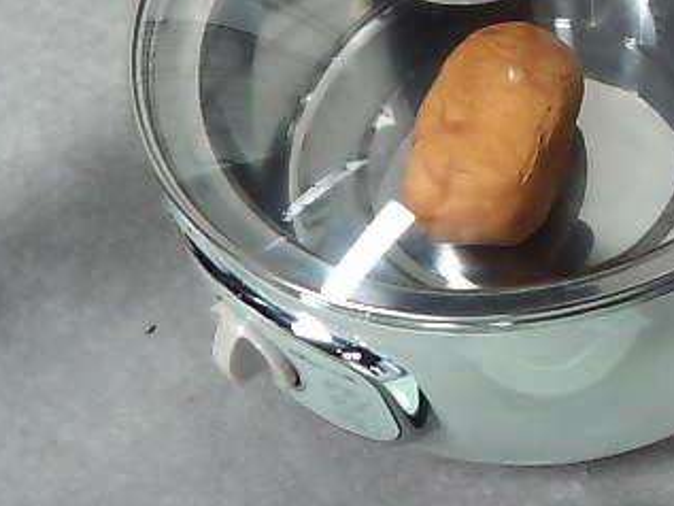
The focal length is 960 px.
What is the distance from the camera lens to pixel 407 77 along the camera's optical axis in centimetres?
42.0

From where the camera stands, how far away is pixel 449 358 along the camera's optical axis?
26.9 centimetres

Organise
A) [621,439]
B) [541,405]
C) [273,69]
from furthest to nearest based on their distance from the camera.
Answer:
1. [273,69]
2. [621,439]
3. [541,405]

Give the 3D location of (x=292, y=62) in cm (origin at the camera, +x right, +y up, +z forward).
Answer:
(-1.8, 7.9, 40.9)

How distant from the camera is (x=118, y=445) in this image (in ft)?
1.368

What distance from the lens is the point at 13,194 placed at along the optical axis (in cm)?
50.4

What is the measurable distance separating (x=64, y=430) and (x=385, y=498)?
151mm

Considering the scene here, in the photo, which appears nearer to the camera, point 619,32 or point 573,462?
point 573,462

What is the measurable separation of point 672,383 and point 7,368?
30.3 centimetres

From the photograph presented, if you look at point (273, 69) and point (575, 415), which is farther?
point (273, 69)

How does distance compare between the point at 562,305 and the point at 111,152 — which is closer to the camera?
the point at 562,305

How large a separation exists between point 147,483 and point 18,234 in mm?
158

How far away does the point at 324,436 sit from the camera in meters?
0.395

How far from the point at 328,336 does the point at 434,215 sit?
0.073 m

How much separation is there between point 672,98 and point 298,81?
152 mm

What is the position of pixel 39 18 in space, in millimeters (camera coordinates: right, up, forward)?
(-168, 132, 565)

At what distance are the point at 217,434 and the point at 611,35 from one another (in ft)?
0.768

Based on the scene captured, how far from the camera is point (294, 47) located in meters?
0.409

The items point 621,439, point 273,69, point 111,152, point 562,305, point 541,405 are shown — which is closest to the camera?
point 562,305

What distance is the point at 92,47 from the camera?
54.3 centimetres

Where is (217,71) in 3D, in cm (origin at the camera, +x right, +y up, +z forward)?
(-4.3, 6.6, 35.8)

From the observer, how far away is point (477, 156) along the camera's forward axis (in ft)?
1.067

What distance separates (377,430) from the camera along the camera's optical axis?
1.043ft
